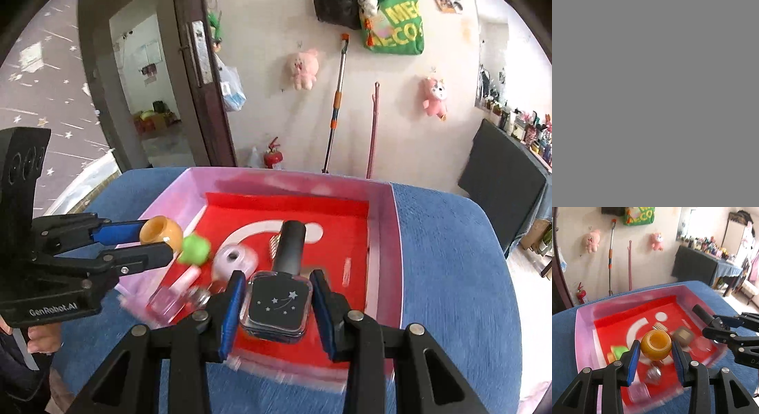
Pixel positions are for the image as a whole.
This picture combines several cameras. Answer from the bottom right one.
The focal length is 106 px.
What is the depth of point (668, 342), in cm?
11.2
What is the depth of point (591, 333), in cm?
23.5
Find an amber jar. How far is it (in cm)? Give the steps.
Location: (656, 347)
Edges: (645, 334), (667, 356)
Apparent size = sqrt((667 - 645)**2 + (356 - 334)**2) = 31 px
Actual size ~ 3.4 cm
Distance = focal length * actual size / apparent size = 106 * 3.4 / 31 = 11.6 cm
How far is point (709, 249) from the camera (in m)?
1.30
